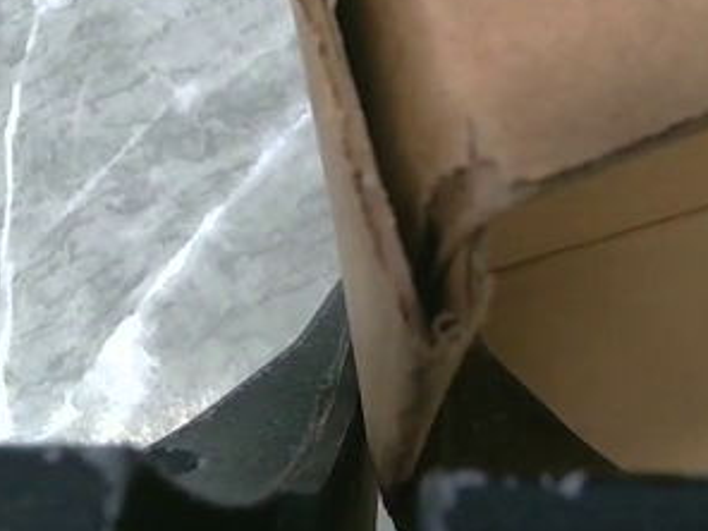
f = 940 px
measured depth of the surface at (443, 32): 2.7 inches
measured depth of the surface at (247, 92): 9.5 inches
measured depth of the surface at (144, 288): 9.0 inches
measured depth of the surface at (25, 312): 8.9 inches
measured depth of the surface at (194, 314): 8.9 inches
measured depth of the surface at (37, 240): 9.1 inches
